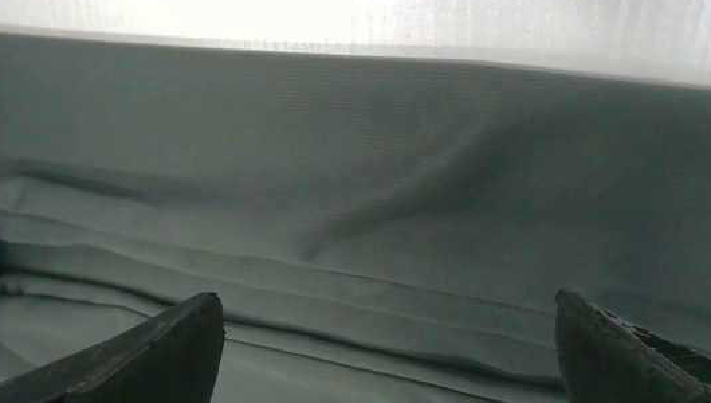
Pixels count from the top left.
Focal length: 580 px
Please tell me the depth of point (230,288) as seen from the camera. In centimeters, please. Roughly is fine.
22
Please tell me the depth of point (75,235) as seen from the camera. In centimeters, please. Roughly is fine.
24
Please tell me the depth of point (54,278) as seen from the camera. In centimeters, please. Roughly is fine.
26
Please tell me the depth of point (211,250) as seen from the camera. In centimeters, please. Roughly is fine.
22
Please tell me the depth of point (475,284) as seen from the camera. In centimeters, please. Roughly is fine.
18
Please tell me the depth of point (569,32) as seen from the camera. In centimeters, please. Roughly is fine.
15
